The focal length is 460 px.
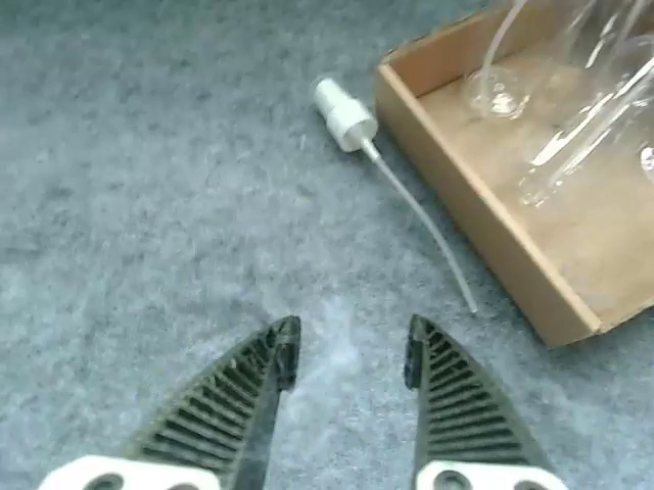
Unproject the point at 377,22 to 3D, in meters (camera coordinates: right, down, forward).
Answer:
(0.024, -0.139, 0.289)

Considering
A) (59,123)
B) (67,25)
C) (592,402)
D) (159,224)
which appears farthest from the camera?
(67,25)

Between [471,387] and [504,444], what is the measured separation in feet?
0.052

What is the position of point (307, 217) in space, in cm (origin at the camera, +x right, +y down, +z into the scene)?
(-1.7, -1.4, 23.9)

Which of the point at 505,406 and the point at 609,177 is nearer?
the point at 505,406

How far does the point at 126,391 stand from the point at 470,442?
175 millimetres

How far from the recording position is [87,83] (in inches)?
10.79

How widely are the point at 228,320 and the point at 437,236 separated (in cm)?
11.0

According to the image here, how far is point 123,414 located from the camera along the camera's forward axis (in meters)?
0.205

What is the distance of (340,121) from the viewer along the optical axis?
0.780 feet

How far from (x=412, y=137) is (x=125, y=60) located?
183 millimetres

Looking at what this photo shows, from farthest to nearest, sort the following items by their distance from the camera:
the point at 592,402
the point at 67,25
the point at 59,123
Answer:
the point at 67,25 > the point at 59,123 > the point at 592,402

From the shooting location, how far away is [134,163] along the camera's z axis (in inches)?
9.95

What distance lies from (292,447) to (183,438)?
0.127 m

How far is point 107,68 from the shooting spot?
0.278 metres

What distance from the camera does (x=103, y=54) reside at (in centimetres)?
28.2

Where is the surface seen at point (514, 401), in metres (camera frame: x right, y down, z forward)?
(0.078, 0.069, 0.205)

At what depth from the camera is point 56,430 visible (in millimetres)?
202

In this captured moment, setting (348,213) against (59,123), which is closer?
(348,213)

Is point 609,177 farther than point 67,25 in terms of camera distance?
No

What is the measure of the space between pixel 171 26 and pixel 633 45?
25.9cm

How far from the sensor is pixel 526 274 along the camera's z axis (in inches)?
7.65

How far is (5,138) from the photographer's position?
0.260 metres
